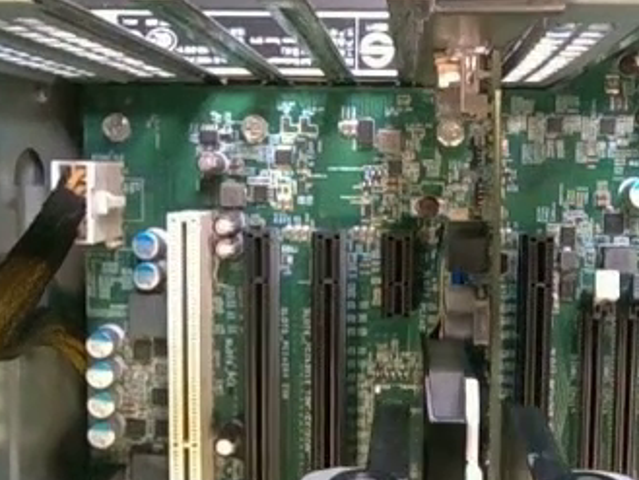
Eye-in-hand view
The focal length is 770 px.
Distance of the point at (18, 364) from the lens? Reply in plain English.
The point at (18, 364) sits 219 millimeters from the camera.

Depth of the point at (98, 257) from the viewer? Reply in plain English.
The camera is separated from the point at (98, 257) by 240 millimeters.

Say which is nearer to the lens: the point at (109, 90) or the point at (533, 51). Reply in plain English.
The nearer to the camera, of the point at (109, 90) and the point at (533, 51), is the point at (533, 51).

I need to know: is the point at (103, 41) over 200 millimeters from the camera?
no

Please estimate how far the point at (142, 0) lies from the point at (103, 41). Reply in plain English.
Straight-line distance, the point at (142, 0) to the point at (103, 41): 41 millimeters.

Roughly how far is the point at (98, 257) from the point at (449, 203) in the actual scene? Reply in plain English.
The vector from the point at (98, 257) to the point at (449, 203) has a length of 108 millimeters.

